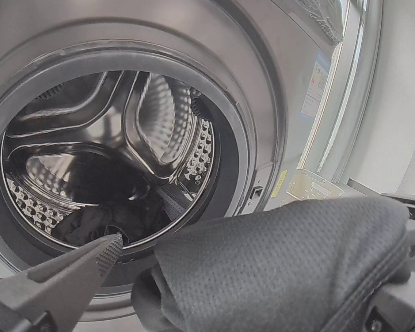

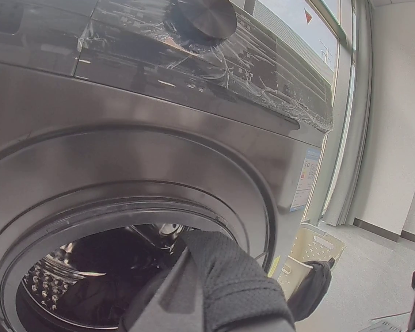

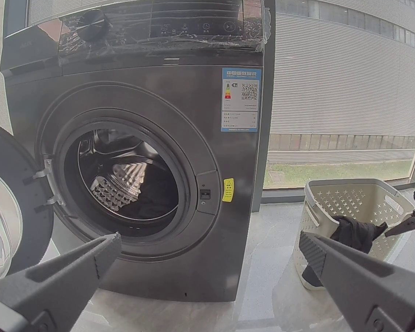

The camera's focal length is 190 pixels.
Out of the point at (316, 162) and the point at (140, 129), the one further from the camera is the point at (316, 162).
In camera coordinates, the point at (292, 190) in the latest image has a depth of one hundred fourteen centimetres.
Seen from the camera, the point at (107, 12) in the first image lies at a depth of ten centimetres.
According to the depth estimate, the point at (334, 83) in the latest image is eighty-four centimetres from the camera.
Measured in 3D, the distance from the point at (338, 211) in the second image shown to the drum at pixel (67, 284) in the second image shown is two hundred twenty-two centimetres.
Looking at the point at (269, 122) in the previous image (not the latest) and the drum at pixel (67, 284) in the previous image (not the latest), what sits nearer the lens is the point at (269, 122) in the previous image (not the latest).
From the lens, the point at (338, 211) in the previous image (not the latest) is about one hundred seventy-six centimetres away.
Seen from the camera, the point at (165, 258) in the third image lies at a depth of forty-eight centimetres.
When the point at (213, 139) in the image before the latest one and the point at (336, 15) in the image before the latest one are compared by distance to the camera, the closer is the point at (213, 139) in the image before the latest one.
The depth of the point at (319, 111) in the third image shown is ninety-two centimetres.
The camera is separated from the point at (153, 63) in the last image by twenty-eight centimetres.
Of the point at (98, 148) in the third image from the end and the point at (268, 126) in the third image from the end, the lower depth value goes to the point at (268, 126) in the third image from the end.
